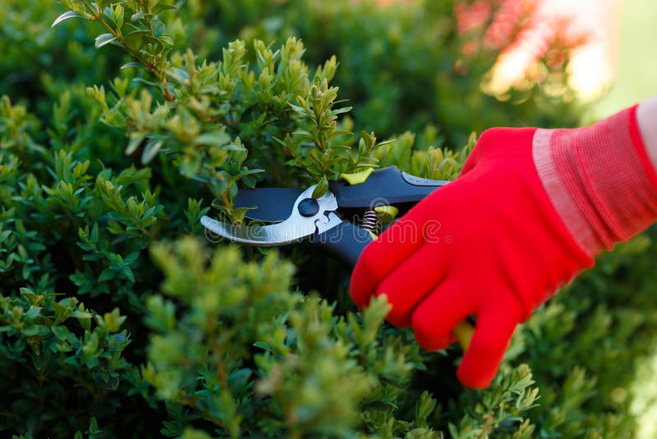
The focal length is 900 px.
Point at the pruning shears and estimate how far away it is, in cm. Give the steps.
Pixel: (331, 215)
Endpoints: (203, 218), (447, 183)
Size in the image = √((447 − 203)² + (218 − 183)²) = 246 px
Actual size ≈ 13.5 cm
Depth = focal length × actual size / size in the image = 900 × 13.5 / 246 = 49.4 cm
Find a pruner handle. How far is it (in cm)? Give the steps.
Pixel: (351, 251)
Endpoints: (328, 229), (471, 338)
Size in the image = √((471 − 328)² + (338 − 229)²) = 180 px
Actual size ≈ 9.6 cm
Depth = focal length × actual size / size in the image = 900 × 9.6 / 180 = 48.0 cm
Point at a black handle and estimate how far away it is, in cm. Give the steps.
Pixel: (384, 190)
Endpoints: (334, 194), (448, 182)
Size in the image = √((448 − 334)² + (194 − 182)²) = 115 px
Actual size ≈ 6.3 cm
Depth = focal length × actual size / size in the image = 900 × 6.3 / 115 = 49.3 cm
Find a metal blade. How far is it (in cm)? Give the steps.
Pixel: (277, 229)
Endpoints: (209, 237), (337, 208)
Size in the image = √((337 − 209)² + (237 − 208)²) = 131 px
Actual size ≈ 7.0 cm
Depth = focal length × actual size / size in the image = 900 × 7.0 / 131 = 48.1 cm
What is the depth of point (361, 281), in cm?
45.8
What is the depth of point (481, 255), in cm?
44.1
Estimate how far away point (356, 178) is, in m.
0.491
